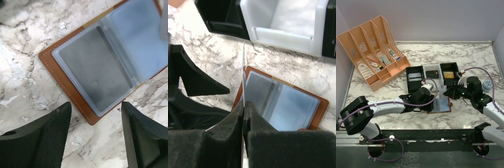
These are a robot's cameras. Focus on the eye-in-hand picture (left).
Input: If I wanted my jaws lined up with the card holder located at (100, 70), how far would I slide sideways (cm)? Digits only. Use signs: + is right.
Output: 0.5
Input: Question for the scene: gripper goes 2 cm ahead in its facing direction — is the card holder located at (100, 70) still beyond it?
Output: Yes.
